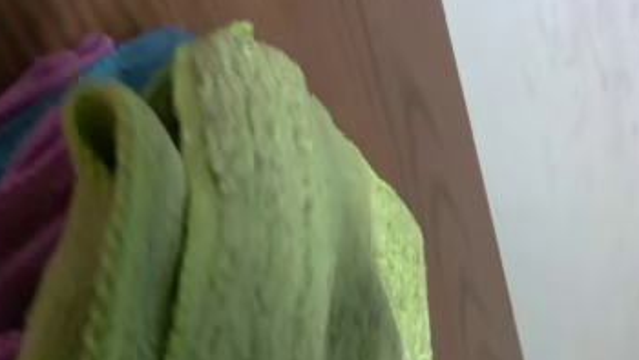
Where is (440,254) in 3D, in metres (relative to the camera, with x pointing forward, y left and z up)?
(0.488, -0.100, -0.063)

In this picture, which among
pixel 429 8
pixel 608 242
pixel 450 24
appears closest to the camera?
pixel 429 8

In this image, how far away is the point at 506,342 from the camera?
654mm

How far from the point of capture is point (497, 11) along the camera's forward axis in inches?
19.43

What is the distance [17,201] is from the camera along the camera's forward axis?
0.136 metres

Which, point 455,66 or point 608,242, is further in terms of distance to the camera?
point 608,242

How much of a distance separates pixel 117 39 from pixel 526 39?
0.375 metres

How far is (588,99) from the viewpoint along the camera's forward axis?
51.5cm

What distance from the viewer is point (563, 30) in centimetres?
48.8

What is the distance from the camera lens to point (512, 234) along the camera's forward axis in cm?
62.5

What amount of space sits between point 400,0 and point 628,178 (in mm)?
284

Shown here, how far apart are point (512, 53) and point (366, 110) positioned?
0.634ft

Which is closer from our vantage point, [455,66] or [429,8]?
[429,8]

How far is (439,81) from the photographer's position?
1.592ft

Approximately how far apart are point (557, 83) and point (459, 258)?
0.172 m

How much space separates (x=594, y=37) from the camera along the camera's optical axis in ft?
1.585

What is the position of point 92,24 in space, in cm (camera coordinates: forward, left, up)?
(21.3, 8.0, 5.4)

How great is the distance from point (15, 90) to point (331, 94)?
19.7 cm

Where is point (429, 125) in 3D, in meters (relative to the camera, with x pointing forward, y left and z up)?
(0.471, -0.086, 0.042)

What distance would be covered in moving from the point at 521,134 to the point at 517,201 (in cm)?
8.0

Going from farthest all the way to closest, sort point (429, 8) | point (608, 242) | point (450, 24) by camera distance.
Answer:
point (608, 242) > point (450, 24) > point (429, 8)

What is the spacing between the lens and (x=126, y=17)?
0.745ft

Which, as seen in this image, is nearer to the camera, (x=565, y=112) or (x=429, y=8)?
(x=429, y=8)
